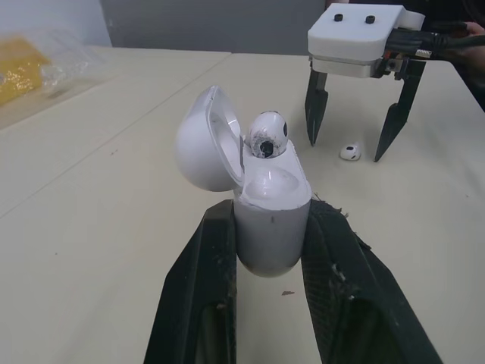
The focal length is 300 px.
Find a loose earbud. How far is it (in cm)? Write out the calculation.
Location: (349, 152)
Opposite edges: (339, 152), (360, 152)
Span in the image = 360 - 339 = 21 px
Actual span ≈ 1.8 cm
Distance from the camera = focal length * actual span / span in the image = 300 * 1.8 / 21 = 25.7 cm
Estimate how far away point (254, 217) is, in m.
0.074
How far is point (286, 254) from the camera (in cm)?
8.1
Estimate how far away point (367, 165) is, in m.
0.263
